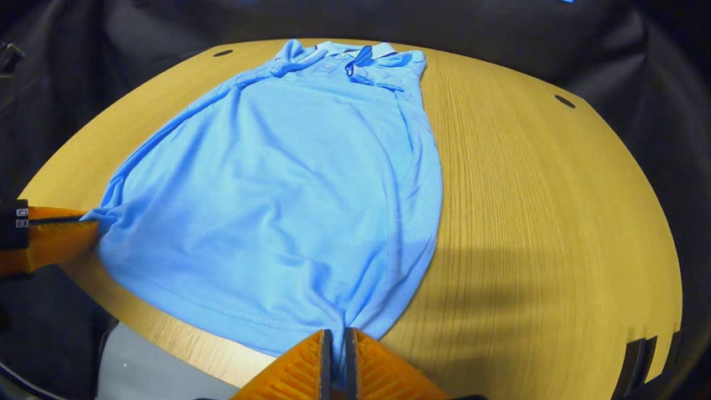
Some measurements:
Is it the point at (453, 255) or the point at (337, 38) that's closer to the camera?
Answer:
point at (453, 255)
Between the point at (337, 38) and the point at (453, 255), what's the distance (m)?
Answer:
0.694
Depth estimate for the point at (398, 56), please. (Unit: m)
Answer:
0.441
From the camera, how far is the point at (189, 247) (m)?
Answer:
0.164
